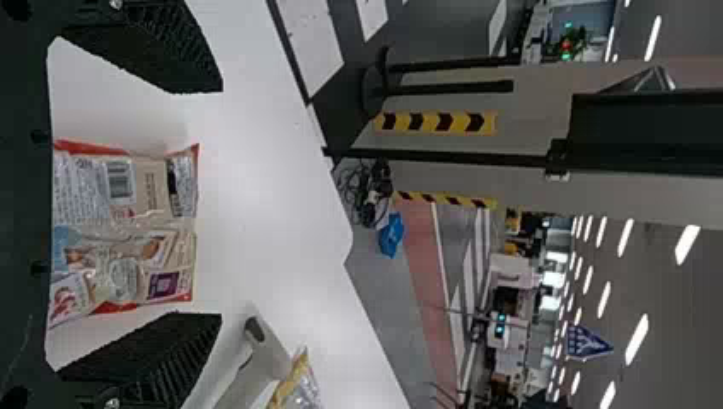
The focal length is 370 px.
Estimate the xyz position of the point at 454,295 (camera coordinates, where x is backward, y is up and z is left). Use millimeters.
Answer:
(-5751, -1449, -1442)

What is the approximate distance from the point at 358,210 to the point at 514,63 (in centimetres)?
136.8

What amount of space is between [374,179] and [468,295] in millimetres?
5166

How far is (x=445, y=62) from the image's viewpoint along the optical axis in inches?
97.98

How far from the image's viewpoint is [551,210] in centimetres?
241.1

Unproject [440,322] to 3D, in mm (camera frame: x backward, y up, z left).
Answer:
(-5072, -1654, -1086)

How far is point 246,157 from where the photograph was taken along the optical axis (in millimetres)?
497

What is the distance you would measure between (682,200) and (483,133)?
1.147 metres

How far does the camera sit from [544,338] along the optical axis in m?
10.368

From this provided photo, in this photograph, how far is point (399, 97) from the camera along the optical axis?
2.742 metres

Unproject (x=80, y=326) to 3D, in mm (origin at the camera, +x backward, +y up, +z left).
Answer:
(-335, -113, 257)

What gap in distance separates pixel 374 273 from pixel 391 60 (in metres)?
1.589

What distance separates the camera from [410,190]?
2795 millimetres

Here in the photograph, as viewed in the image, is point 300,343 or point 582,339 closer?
point 300,343

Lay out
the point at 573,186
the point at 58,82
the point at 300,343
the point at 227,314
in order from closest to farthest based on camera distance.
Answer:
the point at 58,82 < the point at 227,314 < the point at 300,343 < the point at 573,186

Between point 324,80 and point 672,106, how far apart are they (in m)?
1.480

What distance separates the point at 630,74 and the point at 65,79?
2.822m

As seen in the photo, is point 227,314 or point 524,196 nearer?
point 227,314

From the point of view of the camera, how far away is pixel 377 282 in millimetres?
2920

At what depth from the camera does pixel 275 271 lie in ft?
1.889

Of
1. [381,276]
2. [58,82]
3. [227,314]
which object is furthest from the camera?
[381,276]

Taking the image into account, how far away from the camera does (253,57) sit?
1.604ft

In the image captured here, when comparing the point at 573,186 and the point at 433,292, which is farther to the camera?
the point at 433,292
